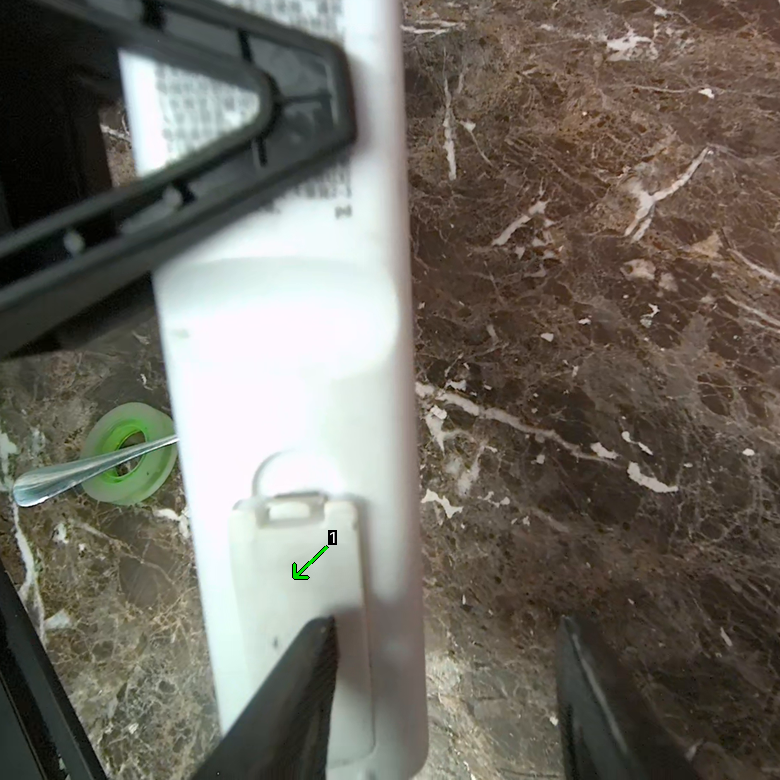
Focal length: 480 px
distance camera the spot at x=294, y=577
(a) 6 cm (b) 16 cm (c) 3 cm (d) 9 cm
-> d
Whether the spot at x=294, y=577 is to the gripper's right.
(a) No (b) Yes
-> a
